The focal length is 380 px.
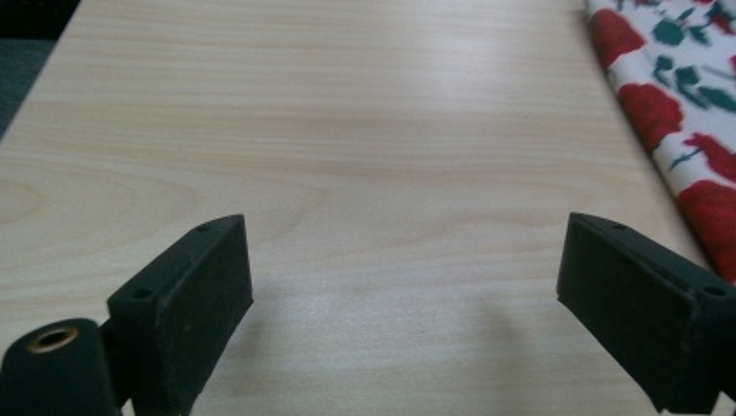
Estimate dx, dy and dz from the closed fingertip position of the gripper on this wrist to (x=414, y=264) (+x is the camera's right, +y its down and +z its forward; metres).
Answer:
(0.005, 0.010, 0.007)

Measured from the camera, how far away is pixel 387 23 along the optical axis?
0.18m

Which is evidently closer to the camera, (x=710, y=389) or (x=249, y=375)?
(x=710, y=389)

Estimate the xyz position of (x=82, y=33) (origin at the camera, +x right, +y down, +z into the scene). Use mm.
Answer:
(-125, -76, 163)

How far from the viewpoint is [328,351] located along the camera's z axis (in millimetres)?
106

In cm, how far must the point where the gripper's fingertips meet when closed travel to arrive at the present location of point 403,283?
1.6

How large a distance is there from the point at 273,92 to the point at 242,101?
13mm

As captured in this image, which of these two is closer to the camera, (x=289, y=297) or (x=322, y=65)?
(x=289, y=297)

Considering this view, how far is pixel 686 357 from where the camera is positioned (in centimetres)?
6.3

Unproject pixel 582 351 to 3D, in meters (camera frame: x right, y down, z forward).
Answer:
(0.063, 0.042, 0.111)

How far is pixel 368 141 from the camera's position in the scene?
145mm

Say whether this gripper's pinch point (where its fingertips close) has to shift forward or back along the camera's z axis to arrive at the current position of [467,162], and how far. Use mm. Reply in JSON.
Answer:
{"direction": "forward", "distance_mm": 30}

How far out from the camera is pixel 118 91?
0.15 metres

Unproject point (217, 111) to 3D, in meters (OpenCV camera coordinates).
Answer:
(-0.059, -0.038, 0.146)

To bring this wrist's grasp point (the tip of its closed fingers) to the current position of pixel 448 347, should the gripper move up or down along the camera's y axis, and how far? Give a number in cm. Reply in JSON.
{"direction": "down", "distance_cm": 3.3}

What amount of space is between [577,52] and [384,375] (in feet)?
0.57

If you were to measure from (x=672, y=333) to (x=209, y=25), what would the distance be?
0.645 feet

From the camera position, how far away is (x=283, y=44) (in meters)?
0.17

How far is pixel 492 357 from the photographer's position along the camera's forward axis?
0.11m

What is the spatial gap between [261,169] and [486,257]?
0.274ft

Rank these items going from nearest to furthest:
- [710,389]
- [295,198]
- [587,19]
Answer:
1. [710,389]
2. [295,198]
3. [587,19]

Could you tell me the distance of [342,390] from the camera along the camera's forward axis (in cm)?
10.1

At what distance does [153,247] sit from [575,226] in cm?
11.9

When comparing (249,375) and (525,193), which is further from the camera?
(525,193)

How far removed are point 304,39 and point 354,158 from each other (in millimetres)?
71

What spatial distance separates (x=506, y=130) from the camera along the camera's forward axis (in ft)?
0.50

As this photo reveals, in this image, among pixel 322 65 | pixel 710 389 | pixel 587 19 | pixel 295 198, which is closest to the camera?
pixel 710 389
